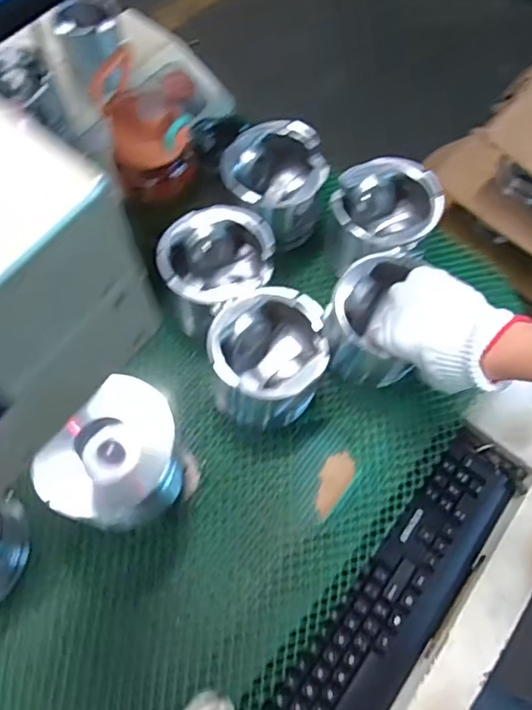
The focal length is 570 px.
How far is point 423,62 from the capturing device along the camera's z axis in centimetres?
195.2

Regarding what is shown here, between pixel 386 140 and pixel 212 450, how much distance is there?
1.80 m

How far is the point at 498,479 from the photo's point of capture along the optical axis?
677mm

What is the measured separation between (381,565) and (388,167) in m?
0.43

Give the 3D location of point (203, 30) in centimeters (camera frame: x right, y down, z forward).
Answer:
(-23.0, -119.2, 208.0)

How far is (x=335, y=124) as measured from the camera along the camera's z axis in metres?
2.15

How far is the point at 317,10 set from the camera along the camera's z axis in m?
2.04

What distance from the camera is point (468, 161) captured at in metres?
0.93

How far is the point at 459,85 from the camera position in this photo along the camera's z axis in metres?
1.91

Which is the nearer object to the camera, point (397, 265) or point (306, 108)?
point (397, 265)

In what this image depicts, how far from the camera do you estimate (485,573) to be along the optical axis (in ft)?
2.08

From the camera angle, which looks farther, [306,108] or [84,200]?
[306,108]

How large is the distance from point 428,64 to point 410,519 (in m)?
1.80

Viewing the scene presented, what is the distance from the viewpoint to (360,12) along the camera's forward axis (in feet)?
6.56

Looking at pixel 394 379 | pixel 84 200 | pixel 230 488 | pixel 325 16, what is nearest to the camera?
pixel 84 200

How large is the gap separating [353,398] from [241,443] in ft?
0.42

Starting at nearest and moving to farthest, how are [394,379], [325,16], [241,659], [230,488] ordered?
[241,659] → [230,488] → [394,379] → [325,16]

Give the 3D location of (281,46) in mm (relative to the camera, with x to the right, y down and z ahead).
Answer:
(56, -1137, 2090)

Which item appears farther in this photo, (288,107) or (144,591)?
(288,107)

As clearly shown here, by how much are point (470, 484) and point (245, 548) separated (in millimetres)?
281

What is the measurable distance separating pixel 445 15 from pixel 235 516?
1936 millimetres

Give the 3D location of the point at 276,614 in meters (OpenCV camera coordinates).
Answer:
(0.010, 0.238, 0.521)

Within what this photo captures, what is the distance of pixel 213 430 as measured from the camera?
23.09 inches
